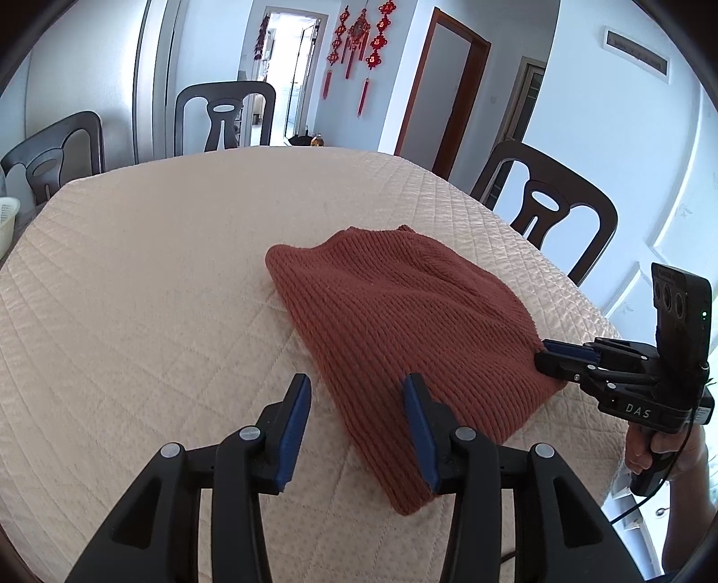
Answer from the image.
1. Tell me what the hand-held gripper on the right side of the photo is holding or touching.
It is gripping the edge of a reddish-brown ribbed cloth item.
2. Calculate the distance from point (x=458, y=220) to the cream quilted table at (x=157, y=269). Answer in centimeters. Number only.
43.5
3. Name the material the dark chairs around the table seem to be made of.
Dark plastic
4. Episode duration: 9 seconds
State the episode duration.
9 seconds
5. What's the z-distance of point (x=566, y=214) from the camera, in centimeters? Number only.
52.6
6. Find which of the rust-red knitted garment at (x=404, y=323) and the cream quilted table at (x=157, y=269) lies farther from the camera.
cream quilted table
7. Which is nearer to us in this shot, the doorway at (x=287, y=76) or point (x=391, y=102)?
point (x=391, y=102)
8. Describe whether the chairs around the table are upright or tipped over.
The chairs are standing upright around the table.
